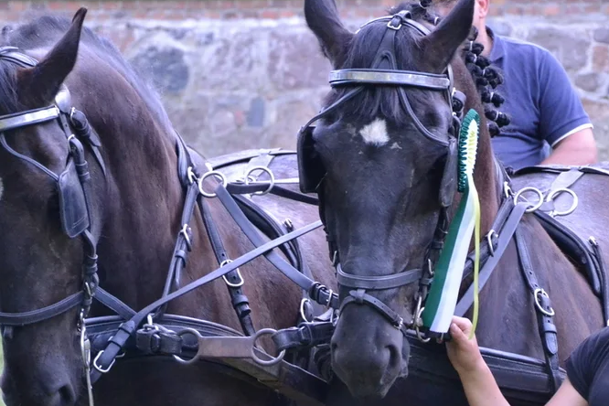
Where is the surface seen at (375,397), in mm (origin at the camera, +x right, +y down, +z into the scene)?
(158, 433, 5338)

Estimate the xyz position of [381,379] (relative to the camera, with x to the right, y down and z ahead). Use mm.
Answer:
(159, 364, 4925)

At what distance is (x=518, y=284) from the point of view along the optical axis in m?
6.00

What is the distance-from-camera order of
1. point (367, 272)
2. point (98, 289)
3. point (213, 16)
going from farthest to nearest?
point (213, 16) → point (98, 289) → point (367, 272)

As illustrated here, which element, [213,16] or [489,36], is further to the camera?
[213,16]

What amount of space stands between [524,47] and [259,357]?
318 cm

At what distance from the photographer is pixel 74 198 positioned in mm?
5386

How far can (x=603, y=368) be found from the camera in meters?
5.33

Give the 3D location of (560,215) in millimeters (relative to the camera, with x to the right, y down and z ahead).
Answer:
(799, 38, 7464)

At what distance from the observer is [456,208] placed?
5.36 meters

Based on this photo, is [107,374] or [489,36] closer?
[107,374]

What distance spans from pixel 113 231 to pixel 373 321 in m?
1.41

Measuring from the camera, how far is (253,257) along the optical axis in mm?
6541

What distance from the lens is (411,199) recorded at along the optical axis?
5.06 meters

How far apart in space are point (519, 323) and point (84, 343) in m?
1.08

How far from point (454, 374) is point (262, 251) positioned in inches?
41.2

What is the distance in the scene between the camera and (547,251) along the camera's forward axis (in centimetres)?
636

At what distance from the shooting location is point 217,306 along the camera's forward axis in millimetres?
6642

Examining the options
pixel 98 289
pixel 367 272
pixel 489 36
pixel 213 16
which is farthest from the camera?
pixel 213 16

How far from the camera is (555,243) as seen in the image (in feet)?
22.2

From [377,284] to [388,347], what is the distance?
13 centimetres

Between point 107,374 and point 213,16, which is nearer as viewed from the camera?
point 107,374

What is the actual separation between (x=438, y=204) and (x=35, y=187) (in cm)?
91
